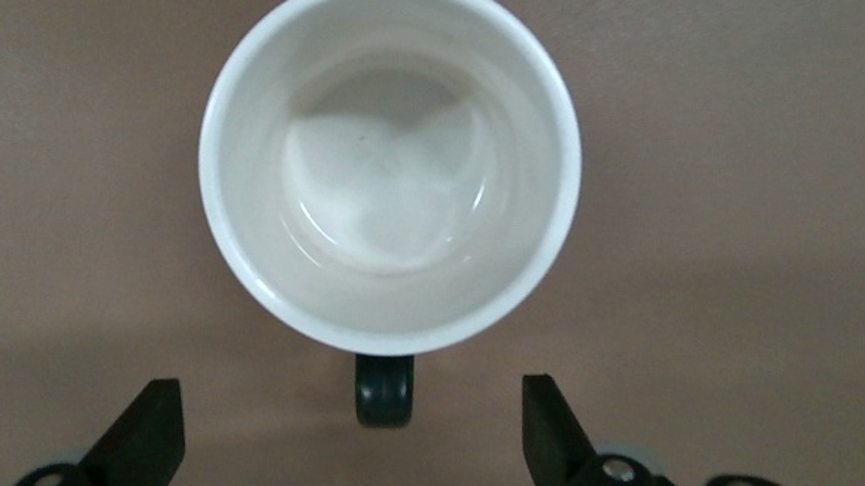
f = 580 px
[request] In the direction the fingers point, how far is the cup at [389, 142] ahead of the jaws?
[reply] 6.9 centimetres.
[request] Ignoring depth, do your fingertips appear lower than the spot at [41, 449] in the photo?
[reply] No.
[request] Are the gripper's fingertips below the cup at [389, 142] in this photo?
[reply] Yes.
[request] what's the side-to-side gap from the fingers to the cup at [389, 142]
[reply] 1.1 centimetres right.
